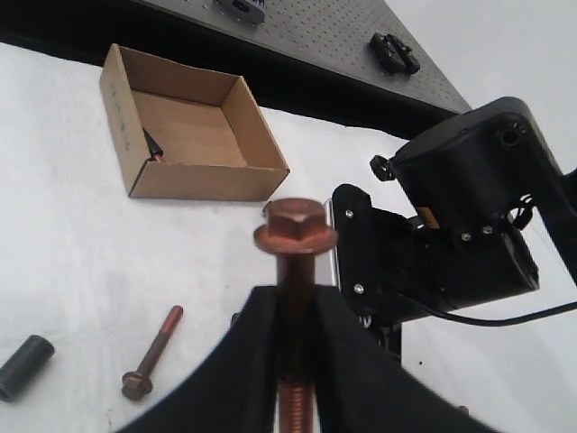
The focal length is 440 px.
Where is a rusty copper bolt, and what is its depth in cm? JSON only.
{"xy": [137, 383], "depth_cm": 28.0}
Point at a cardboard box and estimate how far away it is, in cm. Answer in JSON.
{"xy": [201, 115], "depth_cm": 51.3}
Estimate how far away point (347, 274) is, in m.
0.249
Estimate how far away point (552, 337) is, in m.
0.620
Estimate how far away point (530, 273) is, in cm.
24.7
